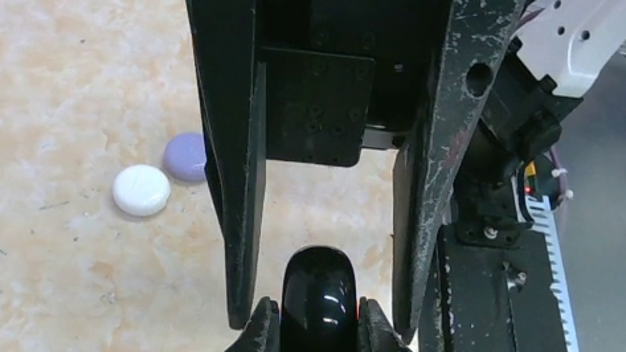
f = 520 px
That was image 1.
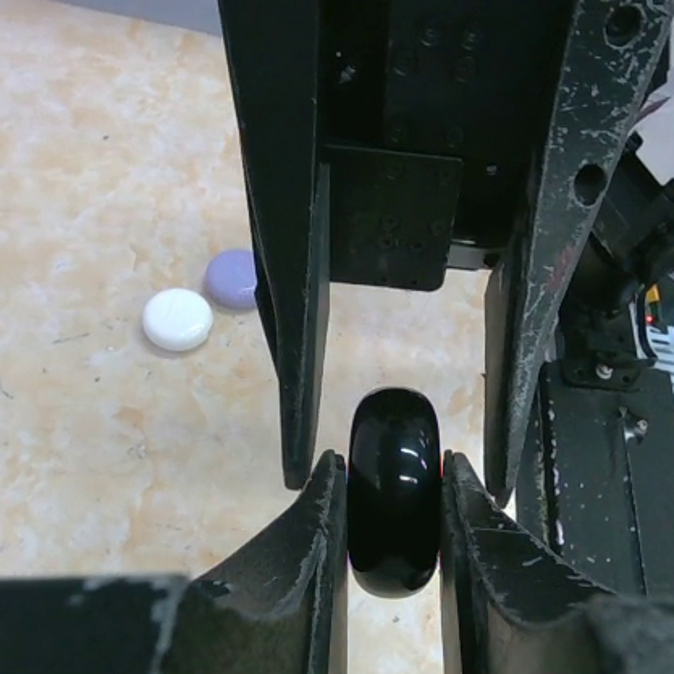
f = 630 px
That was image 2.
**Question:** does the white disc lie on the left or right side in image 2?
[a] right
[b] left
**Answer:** b

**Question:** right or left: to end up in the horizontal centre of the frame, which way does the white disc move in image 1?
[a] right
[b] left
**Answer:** a

